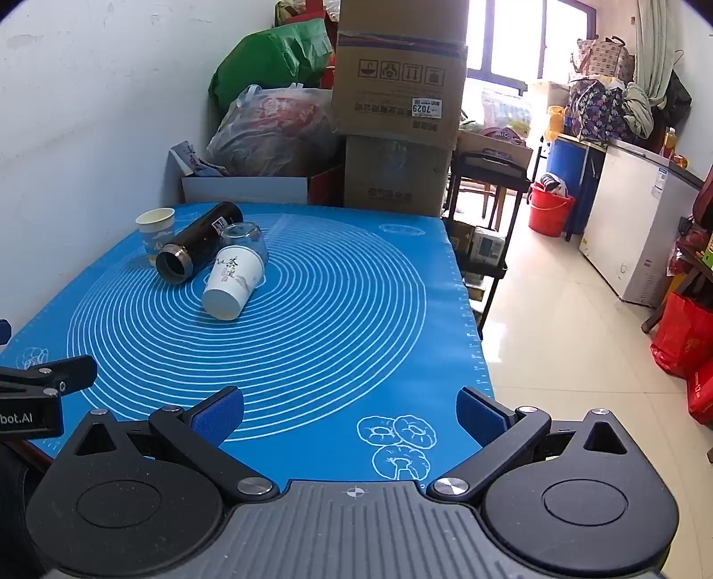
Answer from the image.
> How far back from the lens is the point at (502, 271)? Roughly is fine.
862 mm
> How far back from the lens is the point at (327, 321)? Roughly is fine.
411 mm
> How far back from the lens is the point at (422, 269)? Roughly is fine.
536 mm
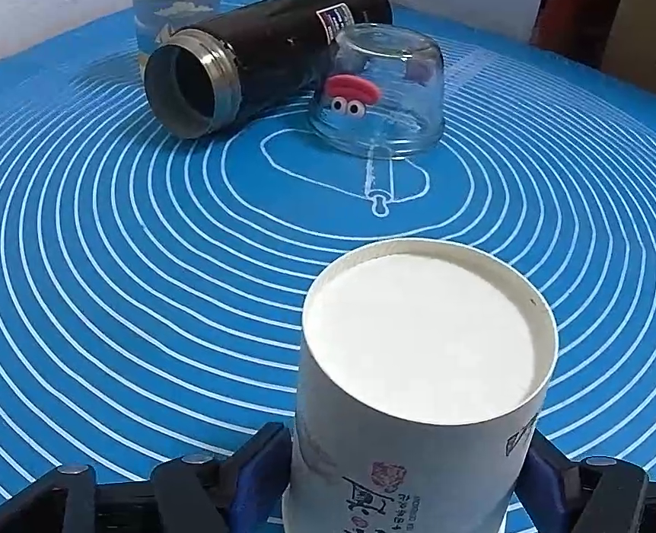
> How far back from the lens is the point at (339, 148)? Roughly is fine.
326 mm
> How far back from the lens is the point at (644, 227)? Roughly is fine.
300 mm
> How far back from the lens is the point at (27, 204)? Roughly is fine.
269 mm
